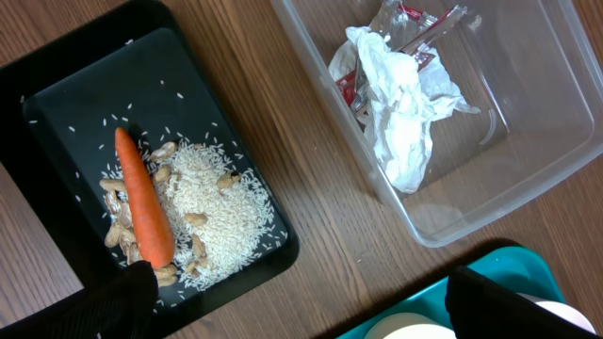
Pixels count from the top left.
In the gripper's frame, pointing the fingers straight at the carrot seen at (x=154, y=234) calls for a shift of 5.4 inches left and 4.1 inches down.
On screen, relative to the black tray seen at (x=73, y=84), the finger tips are lower.
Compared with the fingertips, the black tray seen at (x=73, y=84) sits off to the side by 8.6 inches left.
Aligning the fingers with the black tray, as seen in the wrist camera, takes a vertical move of 0.7 inches up.
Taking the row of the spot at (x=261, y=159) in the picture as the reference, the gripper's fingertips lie below it.
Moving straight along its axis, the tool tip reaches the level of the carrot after 6.1 inches.
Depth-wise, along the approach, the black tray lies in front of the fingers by 8.9 inches.
